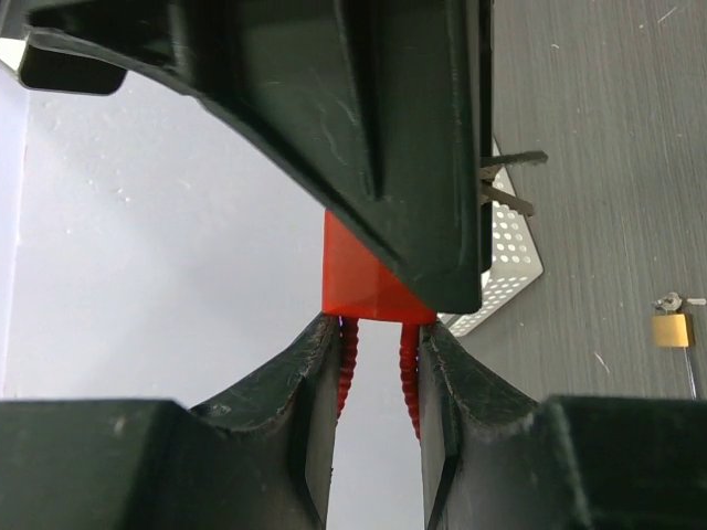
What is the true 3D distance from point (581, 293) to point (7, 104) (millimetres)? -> Roughly 739 millimetres in a straight line.
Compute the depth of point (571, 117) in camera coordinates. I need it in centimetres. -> Roughly 48.6 centimetres from the viewpoint.
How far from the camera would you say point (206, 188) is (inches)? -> 27.7 inches, roughly.
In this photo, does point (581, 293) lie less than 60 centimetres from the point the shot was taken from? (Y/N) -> Y.
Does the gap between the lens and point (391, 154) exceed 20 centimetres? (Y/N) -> N.
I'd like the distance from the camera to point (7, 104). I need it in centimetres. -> The depth is 64.1 centimetres.
